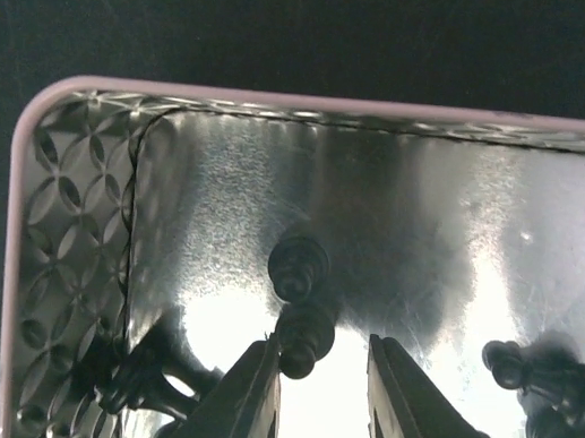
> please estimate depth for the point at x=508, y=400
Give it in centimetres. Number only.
11.6
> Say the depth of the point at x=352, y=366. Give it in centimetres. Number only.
12.0
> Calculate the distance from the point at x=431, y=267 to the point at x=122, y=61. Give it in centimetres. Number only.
9.9
